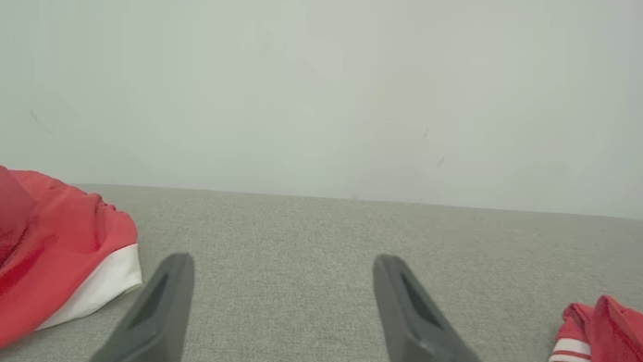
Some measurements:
What's the camera's distance to the surface at [372, 244]?
A. 59.3 cm
B. 91.0 cm
C. 38.7 cm
D. 25.2 cm
C. 38.7 cm
What is the distance between the camera and the surface at [549, 209]?
A. 124.0 cm
B. 209.5 cm
C. 73.3 cm
C. 73.3 cm
How much is the distance from the surface at [621, 294] to the surface at [372, 244]?
A. 19.4 cm
B. 30.1 cm
A. 19.4 cm
Distance, the surface at [549, 209] to the surface at [111, 76]?
A. 36.7 cm
B. 123.7 cm
C. 67.4 cm
C. 67.4 cm
ok so the surface at [621, 294] and the surface at [80, 88], which one is further away from the camera in this shot
A. the surface at [621, 294]
B. the surface at [80, 88]
B. the surface at [80, 88]
